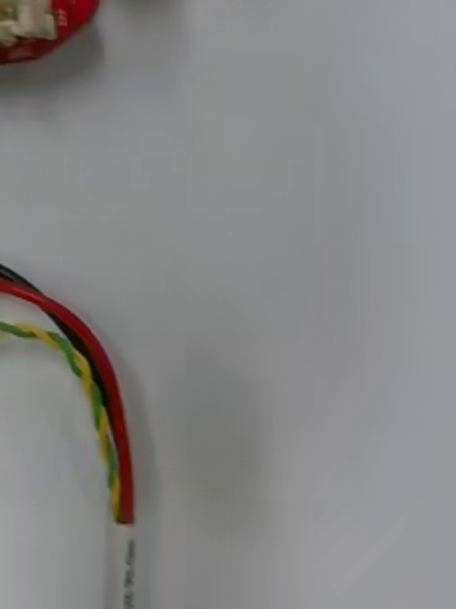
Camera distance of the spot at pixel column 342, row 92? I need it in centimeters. 11.8 centimeters
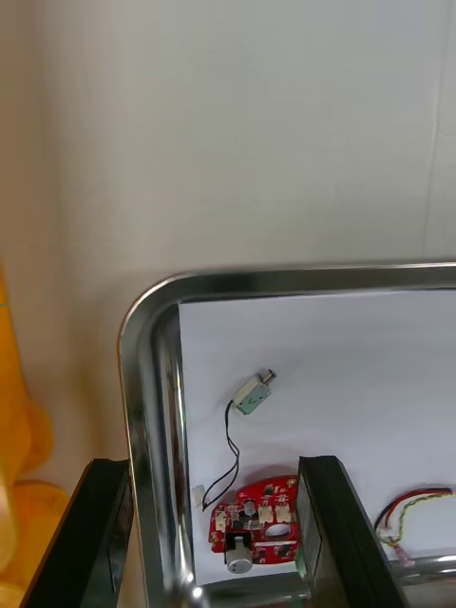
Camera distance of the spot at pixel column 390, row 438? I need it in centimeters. 24.0 centimeters
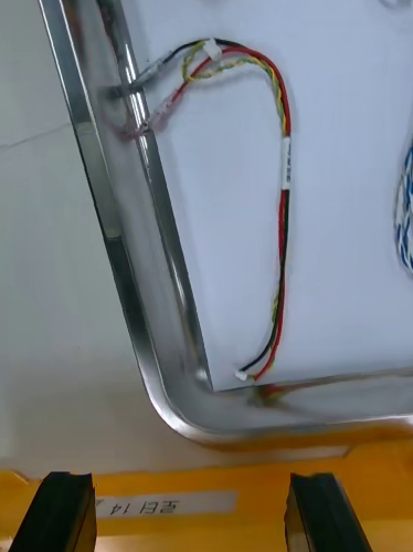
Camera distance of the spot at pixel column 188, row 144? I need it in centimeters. 21.4 centimeters
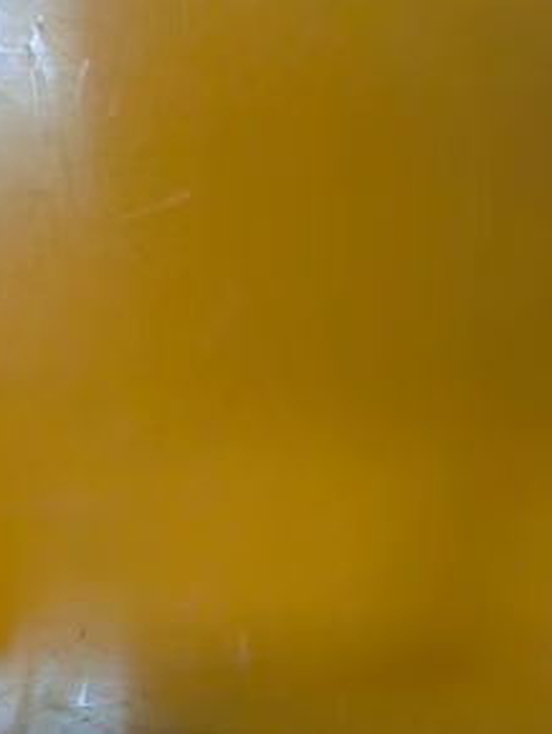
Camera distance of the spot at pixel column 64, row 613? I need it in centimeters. 11.6 centimeters
